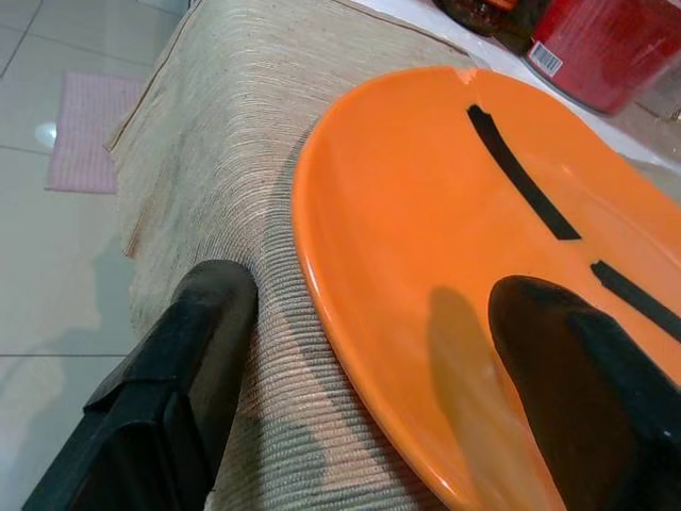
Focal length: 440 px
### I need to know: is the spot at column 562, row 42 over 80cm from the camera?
nope

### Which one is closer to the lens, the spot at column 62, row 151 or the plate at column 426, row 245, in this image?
The plate at column 426, row 245, I think.

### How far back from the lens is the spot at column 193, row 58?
Roughly 20.9cm from the viewpoint.

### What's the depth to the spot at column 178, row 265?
Close to 14.5cm.

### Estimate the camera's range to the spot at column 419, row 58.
It's roughly 25.8cm from the lens.

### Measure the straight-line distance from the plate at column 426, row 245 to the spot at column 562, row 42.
approx 30.5cm

